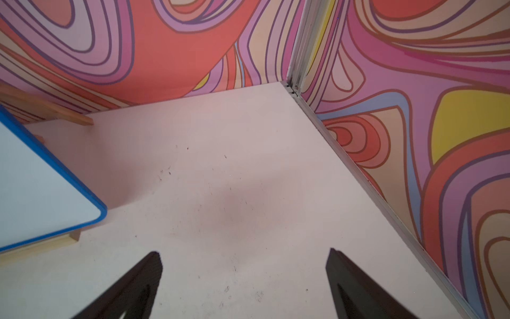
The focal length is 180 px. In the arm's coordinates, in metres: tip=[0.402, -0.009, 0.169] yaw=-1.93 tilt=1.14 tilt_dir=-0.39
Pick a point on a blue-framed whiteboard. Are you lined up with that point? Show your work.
Blue-framed whiteboard: at (48, 205)
Where the gripper would land if it went straight down: (242, 290)
Gap right in the image ≈ -0.192 m
Gap up in the image ≈ 0.055 m
Image right, in the arm's axes = (cos(yaw), sin(yaw)) = (cos(-1.93), sin(-1.93)) = (-0.352, -0.936)
Image up, in the arm's axes = (-sin(yaw), cos(yaw)) = (0.936, -0.352)
Move = gap right × image right + gap up × image up = -0.192 × (-0.352, -0.936) + 0.055 × (0.936, -0.352) = (0.119, 0.160) m
Target = tip + move = (0.402, -0.009) + (0.119, 0.160) = (0.521, 0.151) m
Distance to move = √(0.119² + 0.160²) = 0.199 m
Lined up (within 0.02 m)? 0.199 ≥ 0.02, so no
